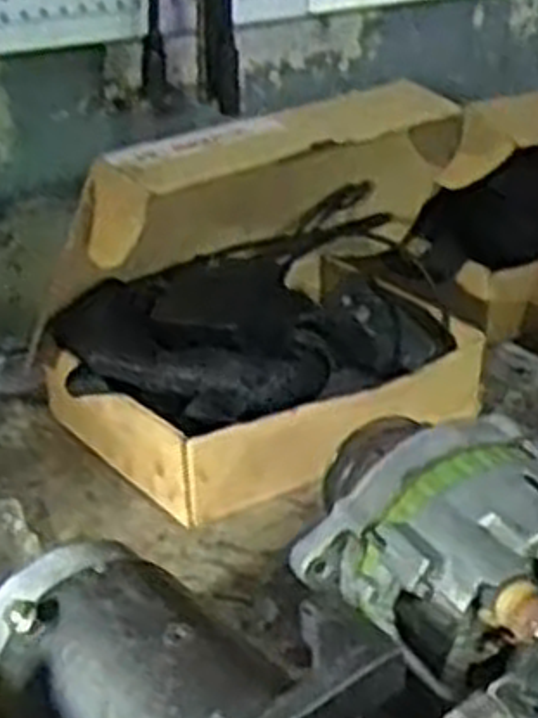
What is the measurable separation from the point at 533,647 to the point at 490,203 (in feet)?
1.725

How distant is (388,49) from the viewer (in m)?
1.267

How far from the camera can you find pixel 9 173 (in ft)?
3.539

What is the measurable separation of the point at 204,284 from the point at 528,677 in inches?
18.51

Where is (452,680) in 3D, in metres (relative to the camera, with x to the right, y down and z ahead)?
(0.090, 0.159, 0.619)

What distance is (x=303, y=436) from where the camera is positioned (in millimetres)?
893

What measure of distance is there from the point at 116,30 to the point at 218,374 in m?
0.355

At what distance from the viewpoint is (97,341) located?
0.954 meters

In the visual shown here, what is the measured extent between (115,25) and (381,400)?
395 millimetres

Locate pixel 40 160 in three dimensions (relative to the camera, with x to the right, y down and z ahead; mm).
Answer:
(-186, -163, 1078)

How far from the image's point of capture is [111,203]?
0.809 meters

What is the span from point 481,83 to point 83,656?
0.928m

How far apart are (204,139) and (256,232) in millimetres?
181

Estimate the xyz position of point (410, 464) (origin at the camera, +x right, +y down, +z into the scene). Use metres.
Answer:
(0.077, 0.057, 0.688)

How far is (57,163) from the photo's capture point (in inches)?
42.75

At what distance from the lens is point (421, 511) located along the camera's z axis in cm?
66.5

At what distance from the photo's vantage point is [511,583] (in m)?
0.599

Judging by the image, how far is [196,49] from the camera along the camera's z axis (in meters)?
1.064
